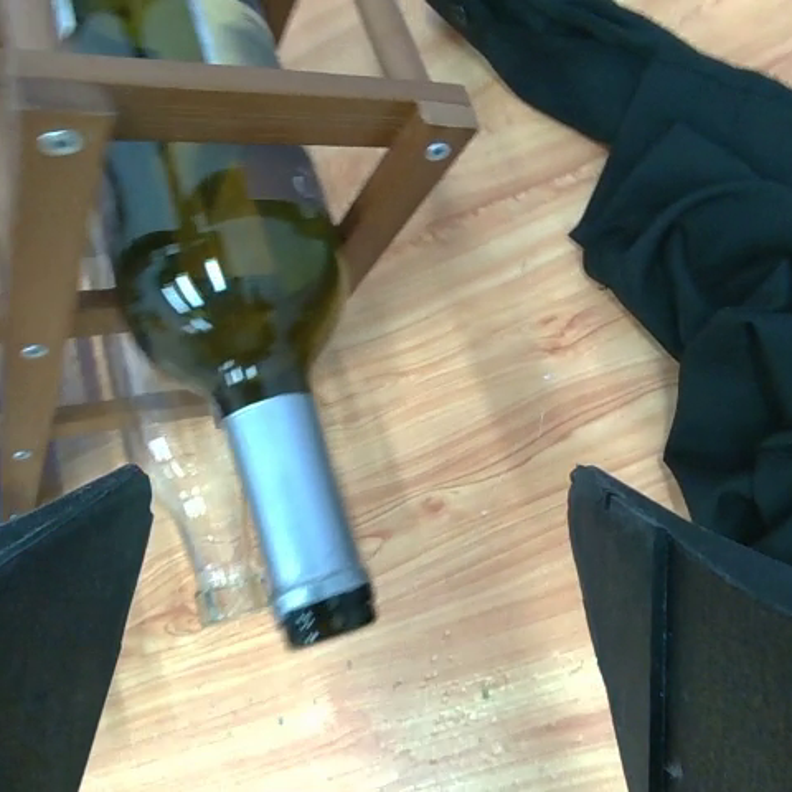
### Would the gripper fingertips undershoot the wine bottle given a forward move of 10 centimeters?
No.

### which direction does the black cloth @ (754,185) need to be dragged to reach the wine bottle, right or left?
left

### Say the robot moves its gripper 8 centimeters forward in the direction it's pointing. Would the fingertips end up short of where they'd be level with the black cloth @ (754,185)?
Yes.

